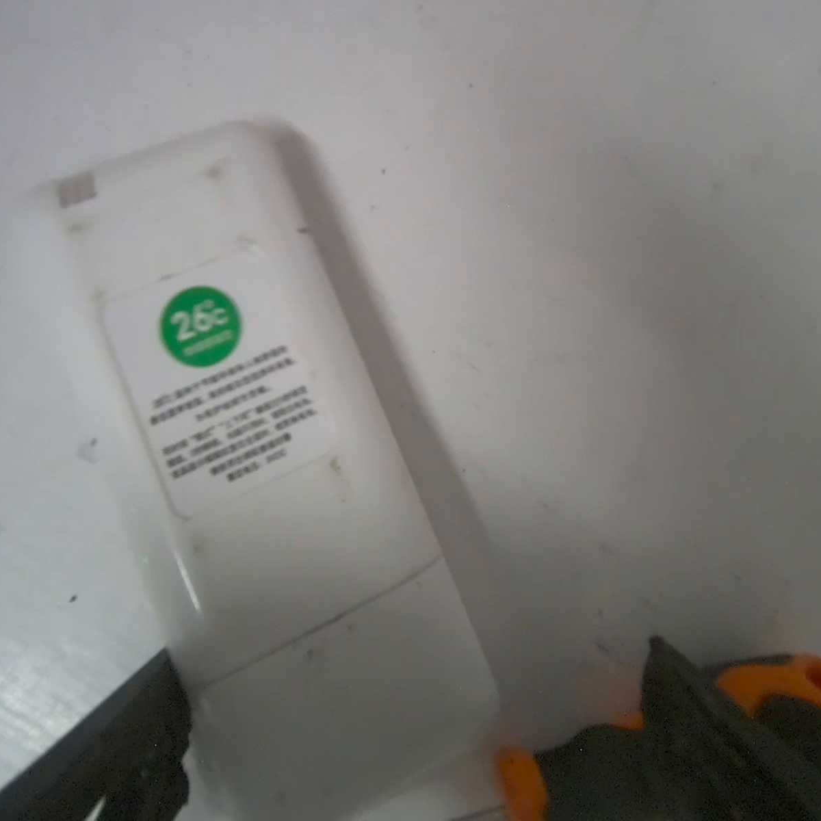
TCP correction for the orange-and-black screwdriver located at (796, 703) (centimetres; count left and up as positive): (-8, -1)
